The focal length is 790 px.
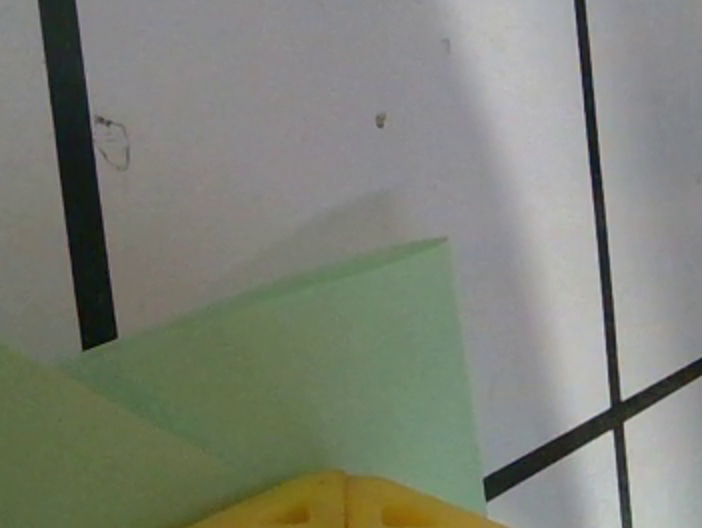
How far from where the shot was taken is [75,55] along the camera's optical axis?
0.253 feet

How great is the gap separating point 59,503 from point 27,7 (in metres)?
0.047

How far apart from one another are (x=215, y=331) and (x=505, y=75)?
67 millimetres

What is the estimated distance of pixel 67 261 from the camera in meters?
0.077

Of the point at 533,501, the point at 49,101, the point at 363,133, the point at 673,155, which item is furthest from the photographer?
the point at 673,155

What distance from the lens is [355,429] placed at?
0.101 m

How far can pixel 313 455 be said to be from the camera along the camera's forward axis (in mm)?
95

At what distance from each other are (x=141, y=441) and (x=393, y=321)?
40 millimetres

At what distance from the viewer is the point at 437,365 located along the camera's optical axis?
4.44 inches

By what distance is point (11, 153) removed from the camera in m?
0.073

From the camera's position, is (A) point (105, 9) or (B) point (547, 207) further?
(B) point (547, 207)

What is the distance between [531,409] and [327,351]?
0.159 feet

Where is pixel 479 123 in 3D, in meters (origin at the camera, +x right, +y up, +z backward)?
(0.020, 0.022, -0.122)

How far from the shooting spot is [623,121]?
0.154m

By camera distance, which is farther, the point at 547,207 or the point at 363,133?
the point at 547,207

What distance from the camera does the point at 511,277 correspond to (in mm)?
128

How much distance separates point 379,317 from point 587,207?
0.058m

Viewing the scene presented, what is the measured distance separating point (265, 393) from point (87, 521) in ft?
0.082

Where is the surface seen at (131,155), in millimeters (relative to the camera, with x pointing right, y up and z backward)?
(-23, 11, -82)

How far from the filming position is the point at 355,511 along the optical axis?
8.2cm

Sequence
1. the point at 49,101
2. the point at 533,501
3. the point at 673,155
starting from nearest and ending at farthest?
the point at 49,101 → the point at 533,501 → the point at 673,155

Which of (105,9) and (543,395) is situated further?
(543,395)

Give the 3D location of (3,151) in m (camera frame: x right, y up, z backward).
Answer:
(-0.033, 0.011, -0.073)
